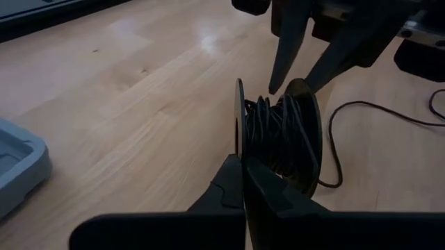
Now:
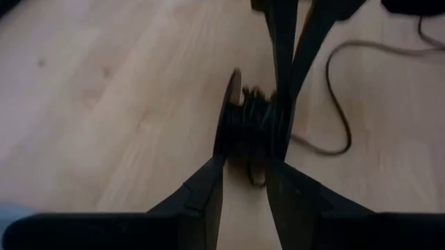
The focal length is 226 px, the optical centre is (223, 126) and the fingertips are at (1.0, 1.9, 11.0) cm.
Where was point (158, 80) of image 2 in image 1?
[186, 85]
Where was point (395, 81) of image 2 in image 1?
[400, 141]
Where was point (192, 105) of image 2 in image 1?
[208, 110]
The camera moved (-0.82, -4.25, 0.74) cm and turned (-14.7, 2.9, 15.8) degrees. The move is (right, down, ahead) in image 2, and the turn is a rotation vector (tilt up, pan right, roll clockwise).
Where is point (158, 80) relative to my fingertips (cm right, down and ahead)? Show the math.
Match in image 1: (186, 85)
Lens distortion: small
Without the rotation = (186, 85) rotated by (14.7, -2.9, -15.8) degrees = (152, 36)
Disparity in y = 36 - 80 = -44 px
Pixels from centre = 36 - 126 = -90 px
Depth = (focal length * move down - pixels from centre * move ahead) / disparity = (226 * (-4.25) - (-90) * 0.74) / (-44) = (-960.5 - (-66.6)) / (-44) = -893.9 / (-44) = 20.3 cm
Right of the camera = (x - centre x) * depth / focal length = (158 - 223) * 20.3 / 226 = -5.8 cm
Down from the camera = (y - centre y) * depth / focal length = (80 - 126) * 20.3 / 226 = -4.1 cm
Offset = (right, down, depth) - fingertips = (-5.8, -4.1, 20.3) - (1.0, 1.9, 11.0) = (-6.8, -6.0, 9.3) cm
Would the fingertips close on that exact spot? no
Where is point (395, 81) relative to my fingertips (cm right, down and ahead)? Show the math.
Match in image 1: (400, 141)
Lens distortion: small
Without the rotation = (400, 141) rotated by (14.7, -2.9, -15.8) degrees = (379, 36)
Disparity in y = 36 - 81 = -45 px
Pixels from centre = 36 - 126 = -90 px
Depth = (focal length * move down - pixels from centre * move ahead) / disparity = (226 * (-4.25) - (-90) * 0.74) / (-45) = (-960.5 - (-66.6)) / (-45) = -893.9 / (-45) = 19.9 cm
Right of the camera = (x - centre x) * depth / focal length = (395 - 223) * 19.9 / 226 = 15.1 cm
Down from the camera = (y - centre y) * depth / focal length = (81 - 126) * 19.9 / 226 = -4.0 cm
Offset = (right, down, depth) - fingertips = (15.1, -4.0, 19.9) - (1.0, 1.9, 11.0) = (14.1, -5.9, 8.9) cm
Would the fingertips close on that exact spot? no
